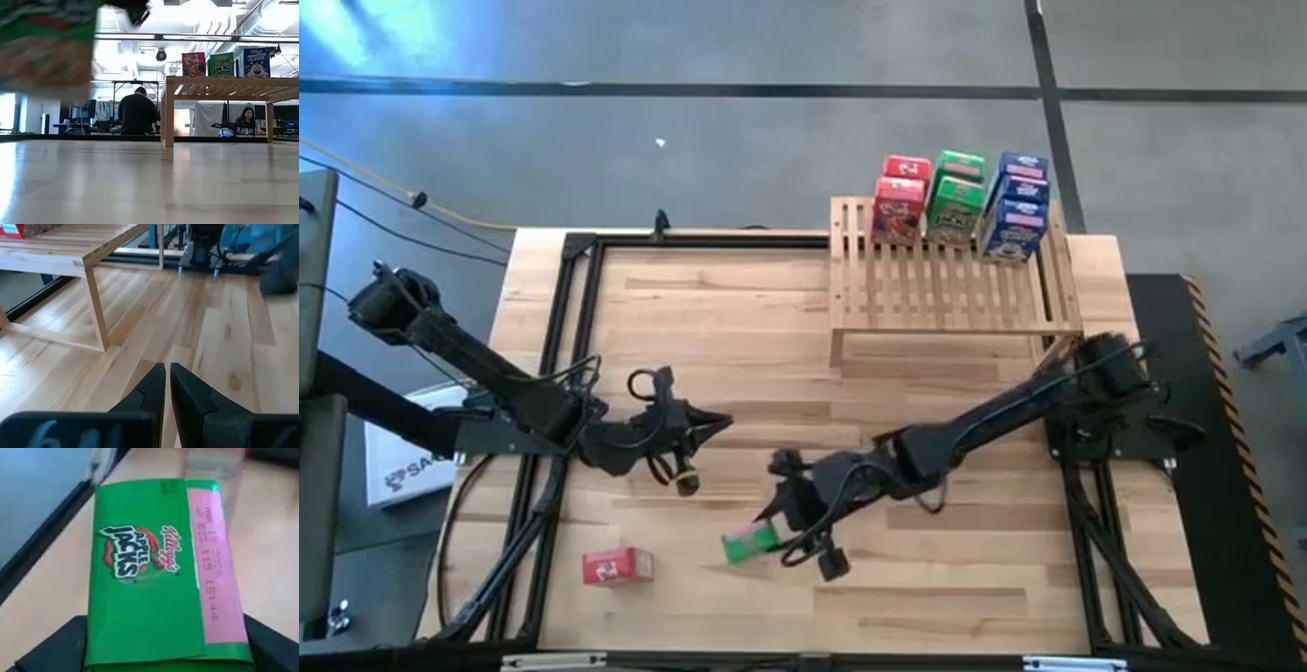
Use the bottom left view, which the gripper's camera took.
The distance between the lens and the green cereal box seen at [164, 593] is 95 millimeters.
From the lens, the spot at [142, 567] is about 99 millimeters away.
The direct distance between the green cereal box seen at [164, 593] and the spot at [160, 637] works out to 12 millimeters.
Judging by eye, the spot at [160, 637] is 88 millimeters from the camera.
Going straight from the spot at [220, 630] to the spot at [29, 461] covers 1805 millimeters.
